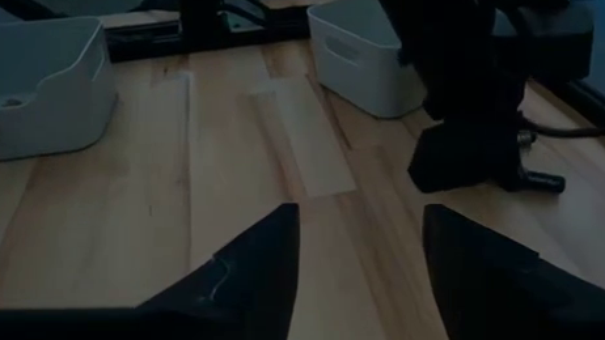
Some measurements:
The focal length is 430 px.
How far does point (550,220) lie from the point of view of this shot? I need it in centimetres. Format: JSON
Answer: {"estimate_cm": 31}
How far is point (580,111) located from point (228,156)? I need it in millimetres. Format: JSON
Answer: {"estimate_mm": 352}
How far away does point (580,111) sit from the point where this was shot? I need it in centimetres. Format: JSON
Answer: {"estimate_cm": 41}
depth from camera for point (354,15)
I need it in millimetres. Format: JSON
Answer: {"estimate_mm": 481}
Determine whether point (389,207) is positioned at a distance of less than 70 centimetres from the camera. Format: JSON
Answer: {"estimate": true}
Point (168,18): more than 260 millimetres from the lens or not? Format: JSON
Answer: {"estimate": true}
